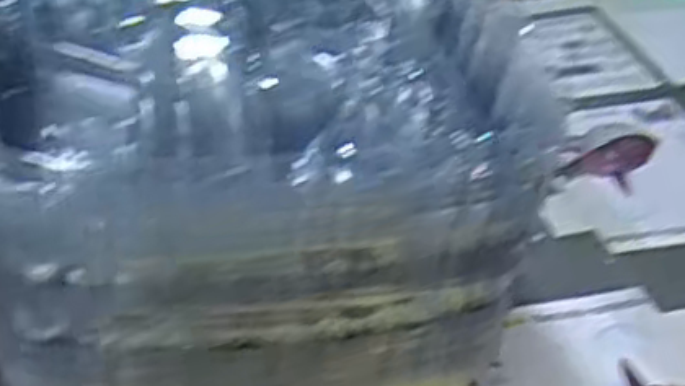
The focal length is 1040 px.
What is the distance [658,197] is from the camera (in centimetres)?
63.6

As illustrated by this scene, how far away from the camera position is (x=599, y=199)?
0.627 m

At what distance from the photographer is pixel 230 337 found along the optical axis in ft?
1.189

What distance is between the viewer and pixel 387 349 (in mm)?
395

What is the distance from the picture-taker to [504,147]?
1.274ft

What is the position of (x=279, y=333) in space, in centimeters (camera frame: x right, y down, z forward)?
(-2.2, 5.0, 36.4)

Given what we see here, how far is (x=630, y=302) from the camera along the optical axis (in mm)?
565

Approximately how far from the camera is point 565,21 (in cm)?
79.8

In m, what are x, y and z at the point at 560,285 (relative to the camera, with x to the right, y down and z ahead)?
(0.117, 0.051, 0.571)

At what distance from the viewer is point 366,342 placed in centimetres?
38.6

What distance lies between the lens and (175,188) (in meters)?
0.364

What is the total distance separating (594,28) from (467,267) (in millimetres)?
457

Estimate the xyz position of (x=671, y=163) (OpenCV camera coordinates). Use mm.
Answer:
(203, -17, 668)

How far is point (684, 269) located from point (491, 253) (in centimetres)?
24.7

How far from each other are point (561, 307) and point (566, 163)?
0.126 m

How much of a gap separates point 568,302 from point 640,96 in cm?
21.6

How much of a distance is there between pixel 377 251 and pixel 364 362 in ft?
0.175

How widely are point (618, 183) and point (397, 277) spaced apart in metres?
0.309
